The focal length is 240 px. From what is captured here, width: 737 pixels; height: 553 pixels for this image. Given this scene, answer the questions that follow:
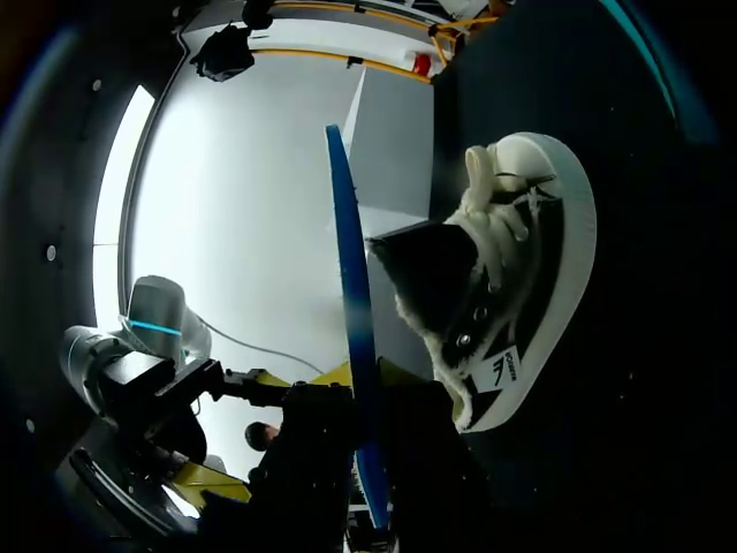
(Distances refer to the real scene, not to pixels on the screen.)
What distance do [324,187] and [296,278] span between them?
63.8cm

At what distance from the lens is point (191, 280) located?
4.743 feet

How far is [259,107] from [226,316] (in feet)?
5.038

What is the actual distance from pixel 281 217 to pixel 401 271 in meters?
1.552

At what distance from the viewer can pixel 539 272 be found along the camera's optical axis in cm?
12.0

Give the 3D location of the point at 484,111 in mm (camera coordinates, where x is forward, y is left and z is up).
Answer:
(234, -148, 206)

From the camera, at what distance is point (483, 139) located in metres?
0.242

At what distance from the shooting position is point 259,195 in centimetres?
146.0

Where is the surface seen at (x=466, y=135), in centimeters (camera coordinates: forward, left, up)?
(27.6, -13.5, 18.8)

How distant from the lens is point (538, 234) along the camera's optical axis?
0.384 feet

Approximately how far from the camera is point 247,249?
1501 millimetres

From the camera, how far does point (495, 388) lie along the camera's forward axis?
5.52 inches

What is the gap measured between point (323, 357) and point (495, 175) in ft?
5.759

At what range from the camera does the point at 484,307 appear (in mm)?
126

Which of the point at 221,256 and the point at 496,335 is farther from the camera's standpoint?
the point at 221,256

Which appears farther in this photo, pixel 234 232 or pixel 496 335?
pixel 234 232

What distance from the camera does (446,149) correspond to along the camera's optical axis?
13.03 inches

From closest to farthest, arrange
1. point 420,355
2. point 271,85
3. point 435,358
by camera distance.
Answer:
1. point 435,358
2. point 420,355
3. point 271,85

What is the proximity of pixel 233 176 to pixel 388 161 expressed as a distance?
150.4 cm

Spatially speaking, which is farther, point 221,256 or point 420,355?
point 221,256

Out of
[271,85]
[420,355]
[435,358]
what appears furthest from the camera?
[271,85]

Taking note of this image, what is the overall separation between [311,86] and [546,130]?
182.6 centimetres

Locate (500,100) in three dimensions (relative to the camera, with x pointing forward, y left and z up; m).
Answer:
(0.201, -0.156, 0.202)
